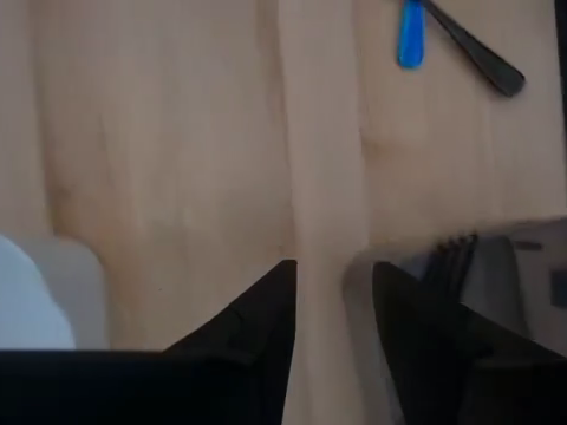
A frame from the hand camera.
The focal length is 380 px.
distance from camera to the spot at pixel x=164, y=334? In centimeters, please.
22.8 centimeters.
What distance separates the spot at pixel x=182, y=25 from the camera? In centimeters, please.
It's 23.1 centimeters away.
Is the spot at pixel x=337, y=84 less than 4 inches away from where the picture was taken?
no
